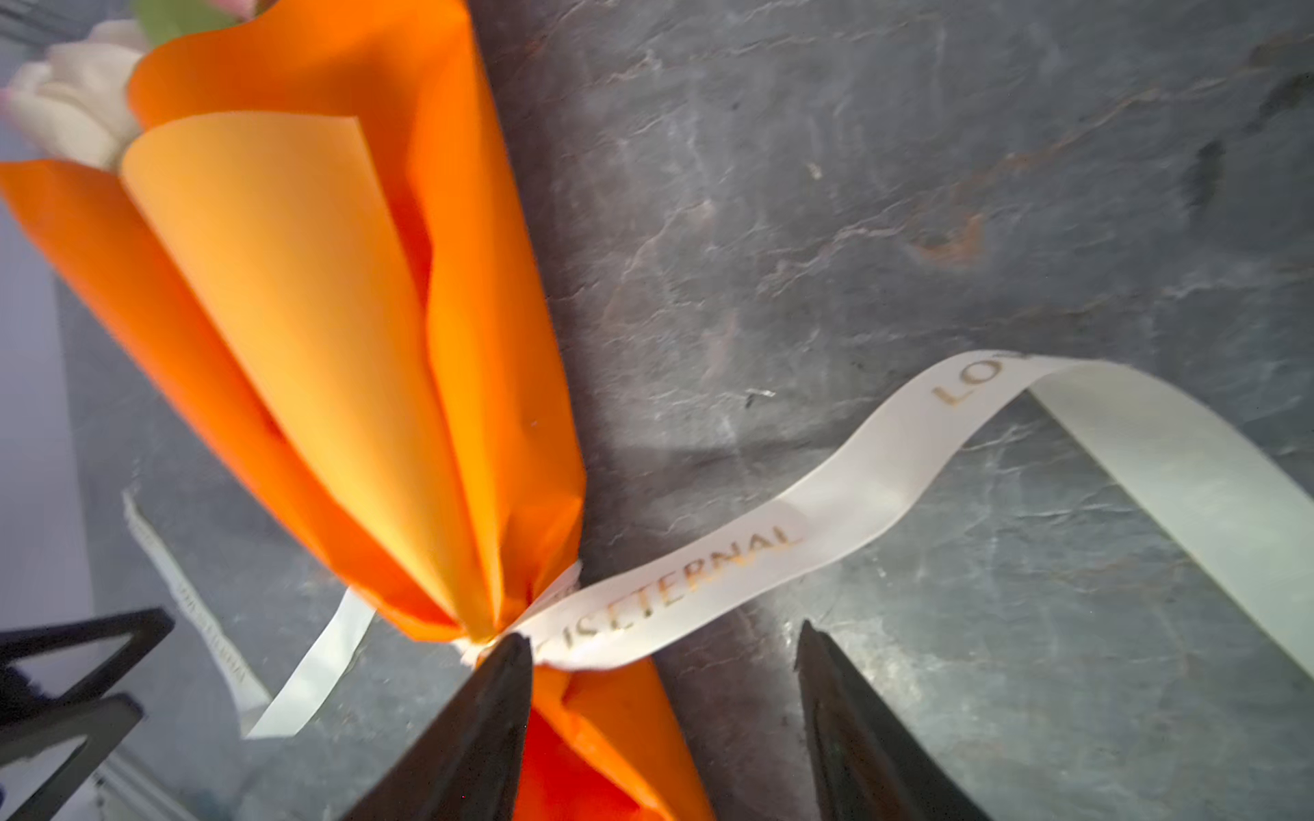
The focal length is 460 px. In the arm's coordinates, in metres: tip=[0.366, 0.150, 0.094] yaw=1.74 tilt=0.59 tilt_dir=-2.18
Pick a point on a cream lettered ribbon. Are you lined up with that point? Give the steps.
Cream lettered ribbon: pixel (1211, 488)
Going straight down, the gripper lands at: (714, 583)
Error right in the picture ≈ 0.118 m
Error up in the picture ≈ 0.025 m
Picture right, in the arm's axes = (cos(yaw), sin(yaw)) = (cos(1.74), sin(1.74)) = (-0.168, 0.986)
Picture up, in the arm's axes = (-sin(yaw), cos(yaw)) = (-0.986, -0.168)
Move = error right * picture right + error up * picture up = 0.118 * (-0.168, 0.986) + 0.025 * (-0.986, -0.168) = (-0.044, 0.112) m
New position = tip + move = (0.366, 0.150) + (-0.044, 0.112) = (0.322, 0.262) m
Distance to move = sqrt((-0.044)^2 + 0.112^2) = 0.120 m
Lined up (within 0.02 m)? 0.120 >= 0.02, so no
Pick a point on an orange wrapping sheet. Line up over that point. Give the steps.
Orange wrapping sheet: pixel (317, 292)
Going straight down, the gripper lands at: (714, 583)
Error right in the picture ≈ -0.117 m
Error up in the picture ≈ 0.078 m
Picture right, in the arm's axes = (cos(yaw), sin(yaw)) = (cos(1.74), sin(1.74)) = (-0.168, 0.986)
Picture up, in the arm's axes = (-sin(yaw), cos(yaw)) = (-0.986, -0.168)
Move = error right * picture right + error up * picture up = -0.117 * (-0.168, 0.986) + 0.078 * (-0.986, -0.168) = (-0.057, -0.128) m
New position = tip + move = (0.366, 0.150) + (-0.057, -0.128) = (0.309, 0.022) m
Distance to move = sqrt((-0.057)^2 + (-0.128)^2) = 0.140 m
Lined up to begin with (within 0.02 m)? 0.140 >= 0.02, so no
